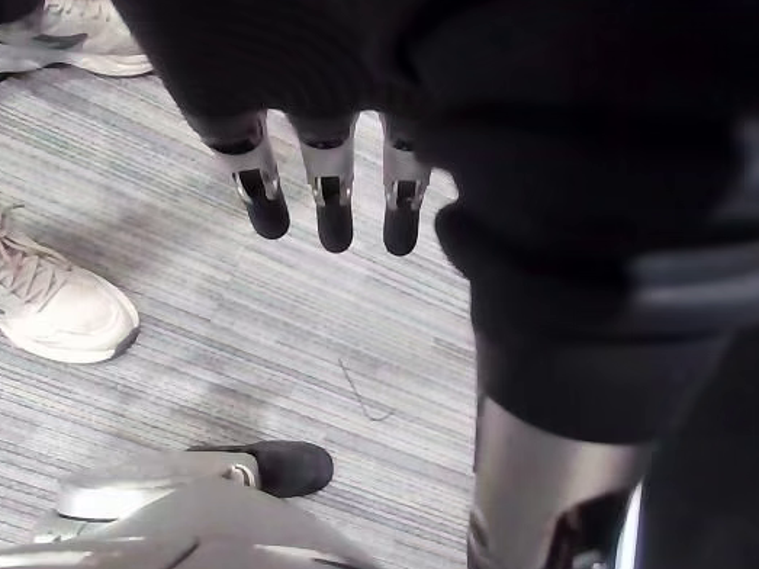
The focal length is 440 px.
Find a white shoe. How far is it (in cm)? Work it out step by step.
Pixel: (55, 309)
Opposite edges: (6, 335), (54, 253)
Span in the image = √((54 - 6)² + (335 - 253)²) = 95 px
True span ≈ 10.2 cm
Distance = focal length × true span / span in the image = 440 × 10.2 / 95 = 47.2 cm
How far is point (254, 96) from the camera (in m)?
0.08
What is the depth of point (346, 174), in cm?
15.6
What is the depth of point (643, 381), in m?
0.07
